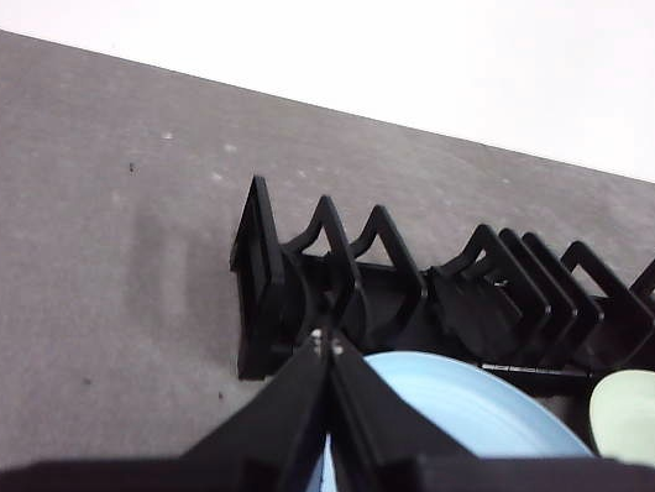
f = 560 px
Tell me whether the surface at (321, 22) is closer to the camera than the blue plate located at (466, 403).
No.
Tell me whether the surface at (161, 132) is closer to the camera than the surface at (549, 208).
Yes.
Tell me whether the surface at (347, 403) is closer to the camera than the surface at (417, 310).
Yes.
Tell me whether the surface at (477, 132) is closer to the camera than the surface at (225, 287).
No.
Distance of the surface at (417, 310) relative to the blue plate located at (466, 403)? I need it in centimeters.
7.7
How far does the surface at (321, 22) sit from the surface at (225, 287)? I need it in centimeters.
48.4
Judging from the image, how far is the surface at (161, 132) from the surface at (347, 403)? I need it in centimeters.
54.2
